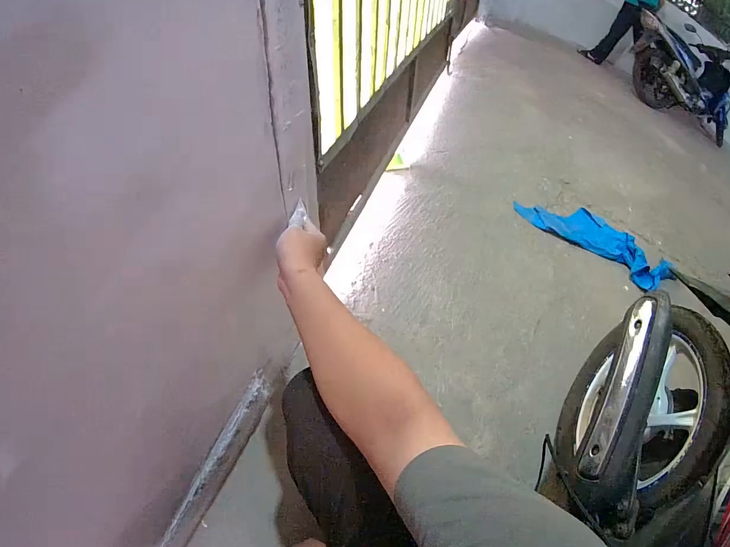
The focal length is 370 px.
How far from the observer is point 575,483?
1.482 ft

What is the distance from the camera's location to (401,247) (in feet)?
3.411

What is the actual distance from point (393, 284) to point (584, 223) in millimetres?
815

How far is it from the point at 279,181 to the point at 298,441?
1.107ft

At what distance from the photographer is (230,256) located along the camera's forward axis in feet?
1.472

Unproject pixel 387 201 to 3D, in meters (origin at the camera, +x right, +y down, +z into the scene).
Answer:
(0.071, -0.226, 1.131)

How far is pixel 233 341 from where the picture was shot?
549 millimetres

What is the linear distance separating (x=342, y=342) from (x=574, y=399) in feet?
2.405

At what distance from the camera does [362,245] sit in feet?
3.350

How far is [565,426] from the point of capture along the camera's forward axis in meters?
0.753

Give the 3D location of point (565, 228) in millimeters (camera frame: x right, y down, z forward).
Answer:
(709, -171, 1142)

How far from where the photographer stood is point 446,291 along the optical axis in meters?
0.963

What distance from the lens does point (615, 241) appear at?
1133 mm

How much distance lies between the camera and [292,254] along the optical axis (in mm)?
454

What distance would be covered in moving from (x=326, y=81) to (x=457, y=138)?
3.174ft

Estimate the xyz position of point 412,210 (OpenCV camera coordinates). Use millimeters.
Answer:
(149, -198, 1124)
